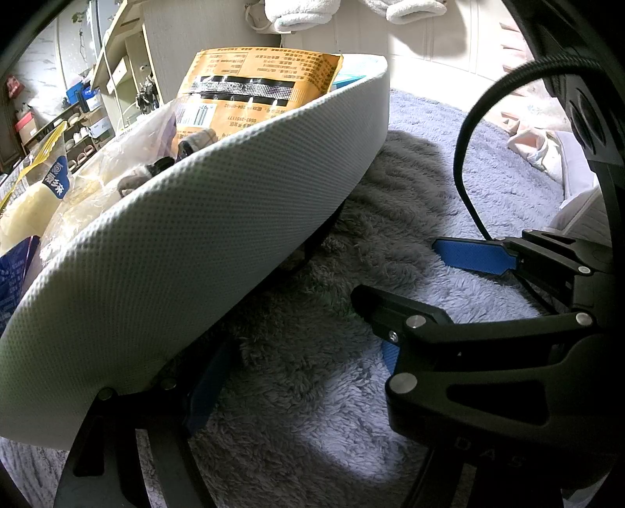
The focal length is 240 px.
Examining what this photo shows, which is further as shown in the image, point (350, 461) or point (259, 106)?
point (259, 106)

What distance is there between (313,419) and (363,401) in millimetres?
24

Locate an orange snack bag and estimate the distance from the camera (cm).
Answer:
[258,78], 11.4 cm

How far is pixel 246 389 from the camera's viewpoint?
10.4cm

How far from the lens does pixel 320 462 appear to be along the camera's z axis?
3.13 inches

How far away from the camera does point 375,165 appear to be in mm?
202

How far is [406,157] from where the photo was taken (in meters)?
0.210

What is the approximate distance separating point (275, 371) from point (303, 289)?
0.049 m

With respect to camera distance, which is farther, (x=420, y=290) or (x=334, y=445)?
(x=420, y=290)

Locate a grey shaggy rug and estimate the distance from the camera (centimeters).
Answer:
(391, 219), 16.1 centimeters

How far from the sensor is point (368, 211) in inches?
6.58

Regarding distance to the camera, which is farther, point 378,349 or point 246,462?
point 378,349

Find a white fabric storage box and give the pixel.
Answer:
(203, 242)

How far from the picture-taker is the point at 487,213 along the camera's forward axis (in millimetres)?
157

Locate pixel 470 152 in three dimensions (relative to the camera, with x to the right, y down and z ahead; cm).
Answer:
(19.5, -14.5, 21.7)

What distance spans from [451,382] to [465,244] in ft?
0.334

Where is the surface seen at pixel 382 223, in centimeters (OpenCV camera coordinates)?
(5.1, -3.4, 15.9)

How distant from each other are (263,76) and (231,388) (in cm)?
18.2

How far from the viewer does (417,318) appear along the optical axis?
0.230 feet

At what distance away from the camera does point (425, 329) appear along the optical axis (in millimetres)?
64
